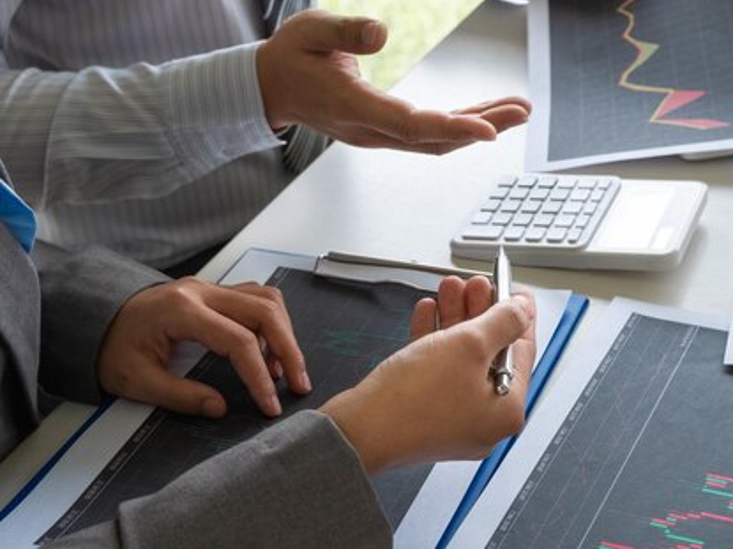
what is distance of the calculator located at [583, 221] to the camera
Use a full sentence. -> Judging by eye, the calculator located at [583, 221] is 1191 millimetres from the camera.
How much distance lies between the printed chart paper located at [672, 45] and the candlestick chart printout located at [331, 360], point to point? Use a full sentence. -> The direct distance between the printed chart paper located at [672, 45] and the candlestick chart printout located at [331, 360] works out to 393 millimetres.
Work out which of the candlestick chart printout located at [331, 360] and the printed chart paper located at [672, 45] is closer to the camera. Use a full sentence. -> Comparing the candlestick chart printout located at [331, 360] and the printed chart paper located at [672, 45], the smaller distance from the camera belongs to the candlestick chart printout.
